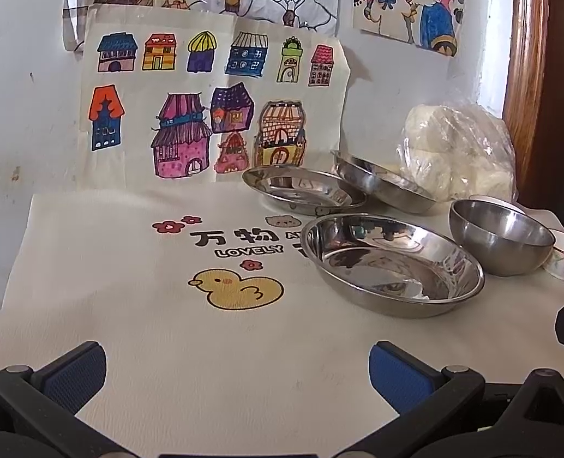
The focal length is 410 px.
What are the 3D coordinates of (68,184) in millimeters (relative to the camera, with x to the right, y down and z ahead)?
(-268, -60, 466)

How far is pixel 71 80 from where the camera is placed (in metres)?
0.419

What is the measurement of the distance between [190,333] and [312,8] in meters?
0.478

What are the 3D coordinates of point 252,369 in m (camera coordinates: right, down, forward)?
(-0.016, 0.084, 0.234)

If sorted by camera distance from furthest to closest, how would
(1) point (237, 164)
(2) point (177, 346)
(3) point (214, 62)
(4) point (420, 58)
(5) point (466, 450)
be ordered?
1. (4) point (420, 58)
2. (1) point (237, 164)
3. (3) point (214, 62)
4. (2) point (177, 346)
5. (5) point (466, 450)

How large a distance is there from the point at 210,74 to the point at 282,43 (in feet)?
0.367

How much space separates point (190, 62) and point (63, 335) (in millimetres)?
377

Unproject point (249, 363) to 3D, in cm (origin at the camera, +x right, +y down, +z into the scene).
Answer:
(-1.9, 8.1, 23.8)

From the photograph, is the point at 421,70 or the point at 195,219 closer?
the point at 195,219

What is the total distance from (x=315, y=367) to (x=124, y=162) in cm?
37.4

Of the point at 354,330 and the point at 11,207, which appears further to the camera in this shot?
the point at 11,207

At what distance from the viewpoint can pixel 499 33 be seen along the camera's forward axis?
660mm

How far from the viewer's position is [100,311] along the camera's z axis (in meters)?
0.261

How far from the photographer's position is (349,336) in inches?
10.87

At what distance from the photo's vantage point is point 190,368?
8.89 inches

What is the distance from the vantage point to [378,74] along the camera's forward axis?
0.616 m

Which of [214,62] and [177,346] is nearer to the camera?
[177,346]

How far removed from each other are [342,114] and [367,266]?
0.319 meters

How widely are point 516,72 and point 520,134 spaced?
121 millimetres

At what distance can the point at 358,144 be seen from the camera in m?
0.650

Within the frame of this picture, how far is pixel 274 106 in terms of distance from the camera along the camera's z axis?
1.831ft

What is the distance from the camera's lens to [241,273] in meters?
0.337

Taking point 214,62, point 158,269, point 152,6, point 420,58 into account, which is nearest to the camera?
point 158,269
